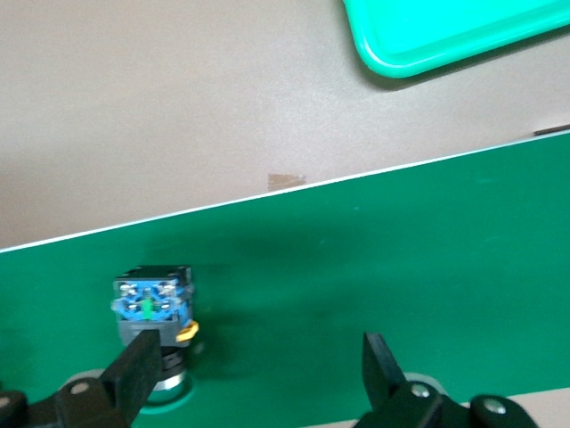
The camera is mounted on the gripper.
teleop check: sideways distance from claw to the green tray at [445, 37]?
126 millimeters to the right.
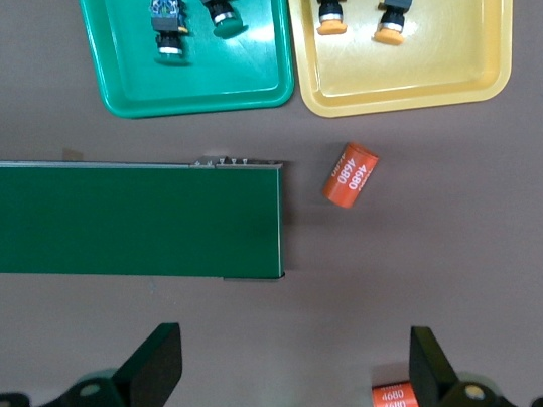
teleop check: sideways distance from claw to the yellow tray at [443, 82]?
172 millimeters to the right.
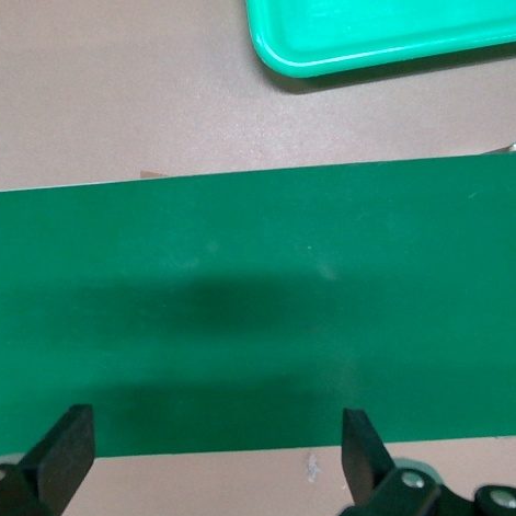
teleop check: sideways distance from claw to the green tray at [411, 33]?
114 millimeters to the right.
